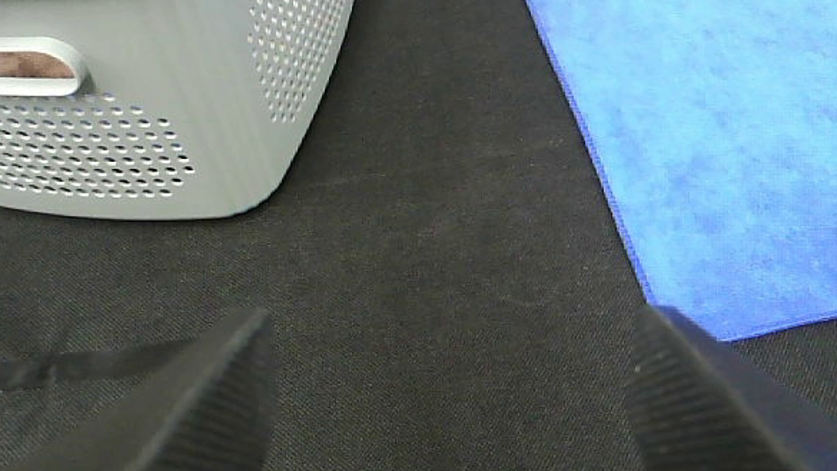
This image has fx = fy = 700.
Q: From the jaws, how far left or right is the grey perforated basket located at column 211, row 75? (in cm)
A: 12.3 cm to the left
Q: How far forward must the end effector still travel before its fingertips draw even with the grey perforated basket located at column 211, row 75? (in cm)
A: ~26.9 cm
